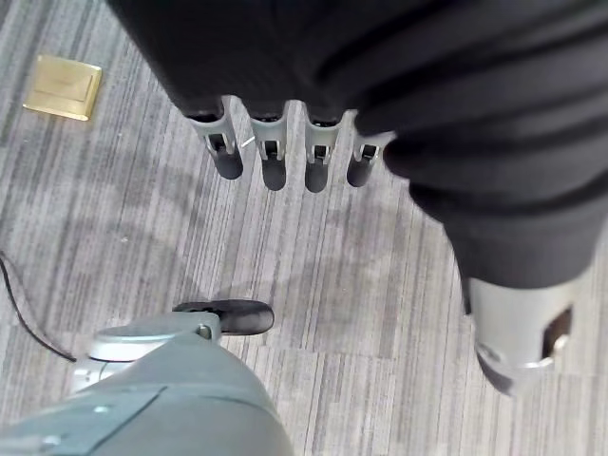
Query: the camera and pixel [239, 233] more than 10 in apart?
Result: Yes
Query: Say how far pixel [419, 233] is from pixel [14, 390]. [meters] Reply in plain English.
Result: From pixel [419, 233] to pixel [14, 390] it is 0.781 m.
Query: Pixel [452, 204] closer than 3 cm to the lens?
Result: No
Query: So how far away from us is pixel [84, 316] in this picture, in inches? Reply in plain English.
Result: Relative to the camera, pixel [84, 316] sits at a depth of 20.5 in.
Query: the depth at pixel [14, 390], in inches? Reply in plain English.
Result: From where the picture was taken, pixel [14, 390] is about 19.7 in away.
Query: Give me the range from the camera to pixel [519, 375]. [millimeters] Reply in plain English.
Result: The range from the camera to pixel [519, 375] is 74 mm.
